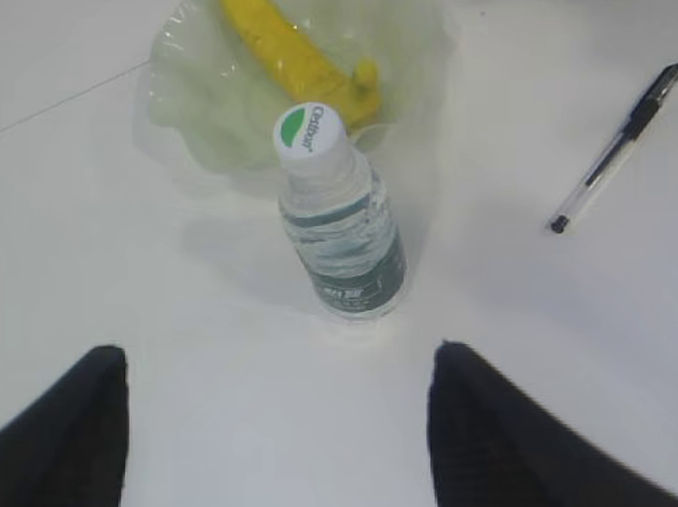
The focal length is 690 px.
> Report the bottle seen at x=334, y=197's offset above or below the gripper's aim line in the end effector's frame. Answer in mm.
down by 37
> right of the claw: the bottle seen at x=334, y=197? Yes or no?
yes
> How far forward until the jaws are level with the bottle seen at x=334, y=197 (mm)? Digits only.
206
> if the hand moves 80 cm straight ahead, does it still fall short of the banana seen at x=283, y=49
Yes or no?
no
